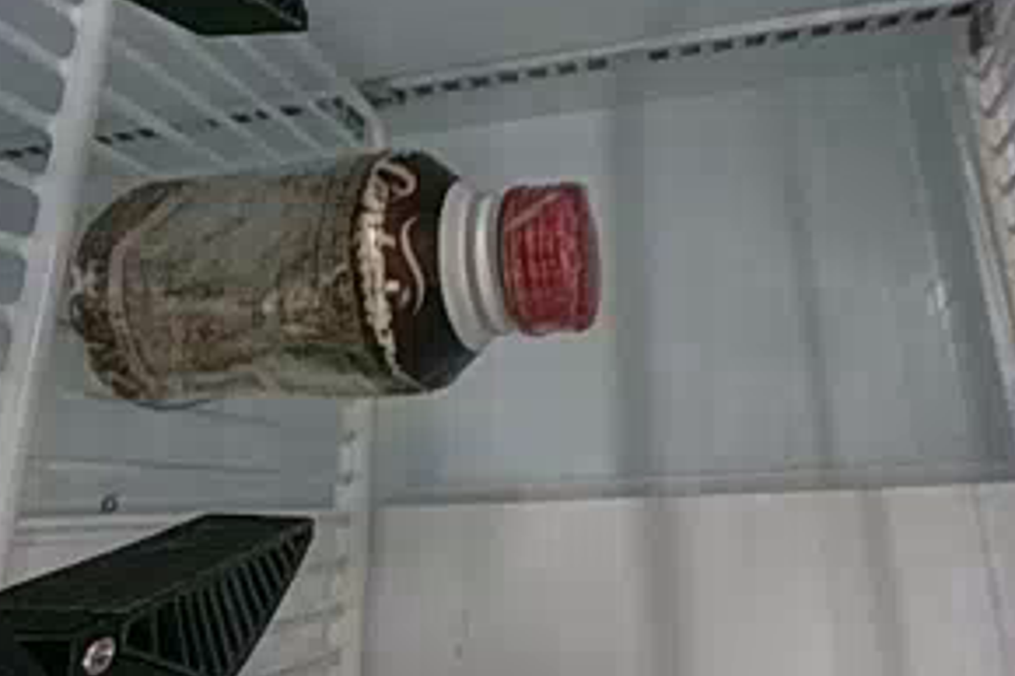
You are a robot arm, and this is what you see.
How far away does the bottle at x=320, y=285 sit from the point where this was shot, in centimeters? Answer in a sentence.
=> Seen from the camera, the bottle at x=320, y=285 lies at a depth of 17.2 cm.
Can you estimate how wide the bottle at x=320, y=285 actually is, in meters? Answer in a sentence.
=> To fit around the bottle at x=320, y=285, the fingers should spread 0.055 m.
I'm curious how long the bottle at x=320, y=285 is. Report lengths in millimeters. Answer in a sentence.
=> The physical length of the bottle at x=320, y=285 comes to roughly 130 mm.
